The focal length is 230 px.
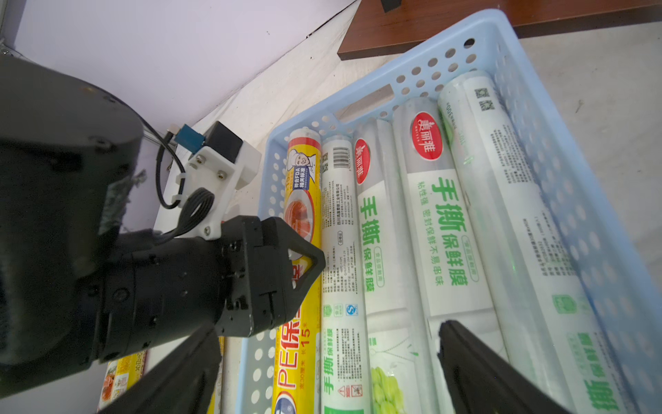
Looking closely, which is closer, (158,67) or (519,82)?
(519,82)

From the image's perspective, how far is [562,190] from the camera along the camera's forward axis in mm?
141

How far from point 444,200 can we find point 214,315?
0.189 metres

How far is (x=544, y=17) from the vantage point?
0.744ft

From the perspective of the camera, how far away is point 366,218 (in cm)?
22.5

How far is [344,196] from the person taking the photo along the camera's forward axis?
25.5 centimetres

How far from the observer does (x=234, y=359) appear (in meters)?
0.323

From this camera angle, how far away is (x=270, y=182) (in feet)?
0.926

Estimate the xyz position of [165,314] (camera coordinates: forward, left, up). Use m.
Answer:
(0.129, 0.090, -0.058)

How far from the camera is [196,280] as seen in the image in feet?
0.470

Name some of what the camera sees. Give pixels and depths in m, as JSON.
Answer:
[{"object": "white rolls", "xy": [440, 222], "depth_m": 0.185}]

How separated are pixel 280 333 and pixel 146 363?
416 mm

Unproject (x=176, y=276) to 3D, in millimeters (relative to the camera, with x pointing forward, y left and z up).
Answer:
(135, 88, -40)

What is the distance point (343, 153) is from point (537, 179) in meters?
0.177

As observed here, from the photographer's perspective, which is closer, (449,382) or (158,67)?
(449,382)

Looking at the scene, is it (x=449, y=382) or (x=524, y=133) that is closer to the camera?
(x=449, y=382)

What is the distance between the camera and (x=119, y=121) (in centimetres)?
9.1

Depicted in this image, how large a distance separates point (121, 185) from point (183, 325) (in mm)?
92
